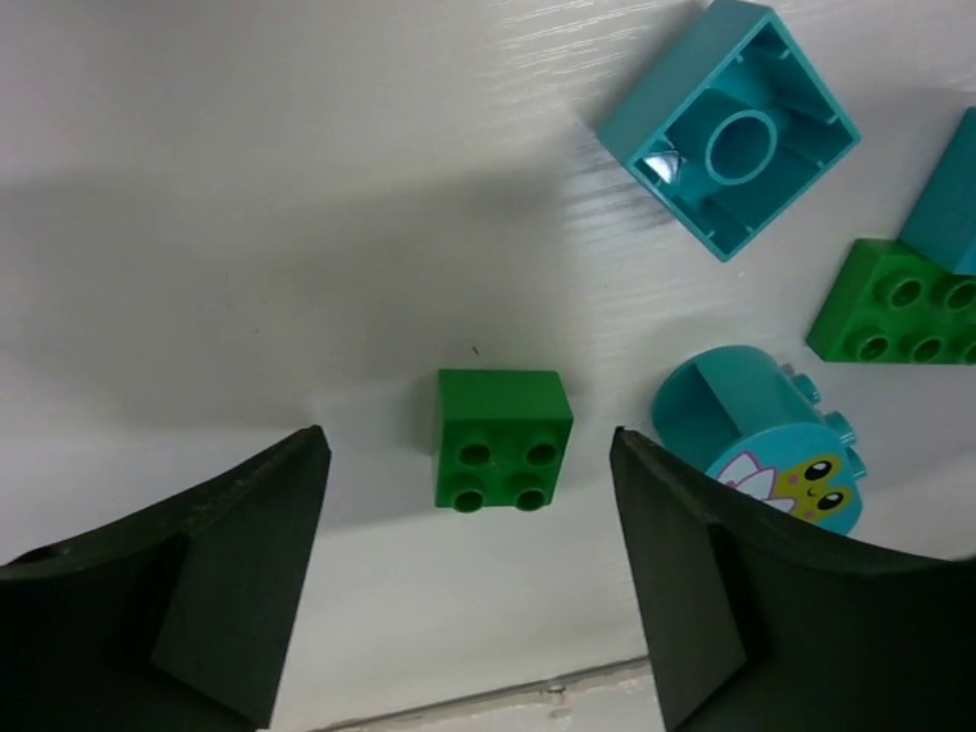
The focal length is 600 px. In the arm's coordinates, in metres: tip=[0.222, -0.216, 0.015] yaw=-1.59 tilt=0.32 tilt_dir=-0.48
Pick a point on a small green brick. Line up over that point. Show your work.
Small green brick: at (895, 308)
Going straight down, the gripper lands at: (466, 440)
Gap right in the picture ~ 0.105 m
Gap up in the picture ~ 0.029 m
Picture right, in the arm's axes = (cos(yaw), sin(yaw)) = (cos(-1.59), sin(-1.59)) = (-0.019, -1.000)
Picture up, in the arm's axes = (-sin(yaw), cos(yaw)) = (1.000, -0.019)
Move = gap right * picture right + gap up * picture up = 0.105 * (-0.019, -1.000) + 0.029 * (1.000, -0.019) = (0.027, -0.106) m
Target = tip + move = (0.222, -0.216) + (0.027, -0.106) = (0.249, -0.322) m
Distance to move = sqrt(0.027**2 + (-0.106)**2) = 0.109 m
Already lined up (within 0.02 m)? 0.109 >= 0.02, so no
